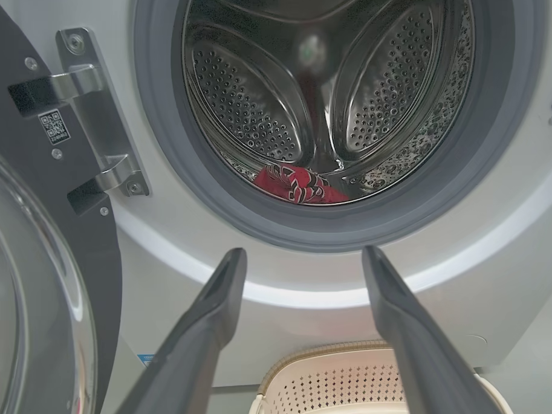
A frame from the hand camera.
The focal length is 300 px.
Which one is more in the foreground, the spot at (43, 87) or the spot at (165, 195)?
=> The spot at (43, 87)
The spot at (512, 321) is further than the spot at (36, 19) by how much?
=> 162mm
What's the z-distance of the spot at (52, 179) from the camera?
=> 198mm
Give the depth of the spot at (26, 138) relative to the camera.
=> 181mm
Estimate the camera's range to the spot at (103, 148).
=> 259mm
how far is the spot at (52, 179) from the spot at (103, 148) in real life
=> 68mm
